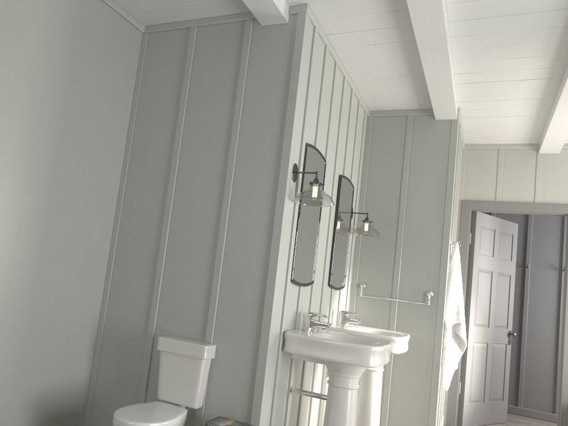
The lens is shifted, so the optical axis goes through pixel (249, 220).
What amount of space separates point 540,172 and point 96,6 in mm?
4167

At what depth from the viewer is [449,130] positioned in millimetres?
4112

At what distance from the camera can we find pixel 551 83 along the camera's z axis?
11.3 ft

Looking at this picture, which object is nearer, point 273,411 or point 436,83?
point 273,411

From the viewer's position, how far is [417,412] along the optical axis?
388 centimetres

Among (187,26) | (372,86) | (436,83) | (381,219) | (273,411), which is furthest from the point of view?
(381,219)

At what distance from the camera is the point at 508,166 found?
481 cm

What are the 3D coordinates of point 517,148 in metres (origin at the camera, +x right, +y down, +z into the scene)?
(2.62, -0.71, 4.79)

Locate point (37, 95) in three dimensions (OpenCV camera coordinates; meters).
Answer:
(-1.13, -0.67, 2.61)

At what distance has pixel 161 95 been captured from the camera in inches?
126

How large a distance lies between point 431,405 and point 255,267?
2.14 metres

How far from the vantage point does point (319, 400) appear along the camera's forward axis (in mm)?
3569

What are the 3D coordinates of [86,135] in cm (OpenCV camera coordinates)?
(-98, -51, 294)

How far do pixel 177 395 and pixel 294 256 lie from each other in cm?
101

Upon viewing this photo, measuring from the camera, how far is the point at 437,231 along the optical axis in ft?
13.2

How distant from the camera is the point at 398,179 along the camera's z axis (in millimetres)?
4225

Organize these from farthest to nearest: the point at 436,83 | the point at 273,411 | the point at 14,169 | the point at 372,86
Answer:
the point at 372,86 → the point at 436,83 → the point at 273,411 → the point at 14,169

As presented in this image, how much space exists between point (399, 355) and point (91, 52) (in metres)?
3.20

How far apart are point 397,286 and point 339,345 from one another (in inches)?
65.0

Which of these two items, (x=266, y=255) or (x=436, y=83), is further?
(x=436, y=83)

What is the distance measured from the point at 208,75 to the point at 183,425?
206cm

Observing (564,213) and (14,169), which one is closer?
(14,169)

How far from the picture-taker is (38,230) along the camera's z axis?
105 inches
